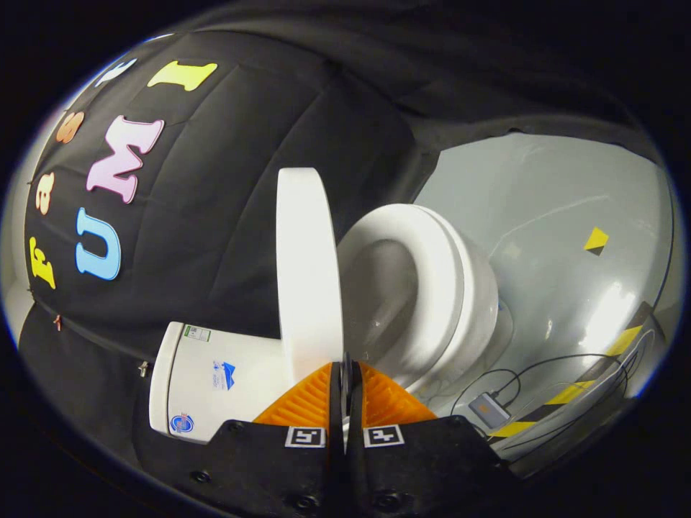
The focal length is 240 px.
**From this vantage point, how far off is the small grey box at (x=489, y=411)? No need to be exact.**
344 mm

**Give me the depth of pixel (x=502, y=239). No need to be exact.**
539 mm

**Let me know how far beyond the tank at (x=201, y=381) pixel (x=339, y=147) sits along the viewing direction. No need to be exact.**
425 mm

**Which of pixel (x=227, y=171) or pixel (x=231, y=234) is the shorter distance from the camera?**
Pixel (x=227, y=171)

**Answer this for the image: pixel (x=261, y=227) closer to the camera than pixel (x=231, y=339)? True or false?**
False

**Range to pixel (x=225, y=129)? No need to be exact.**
597 mm

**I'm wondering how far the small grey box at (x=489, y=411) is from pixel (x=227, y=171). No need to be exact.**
1073 mm

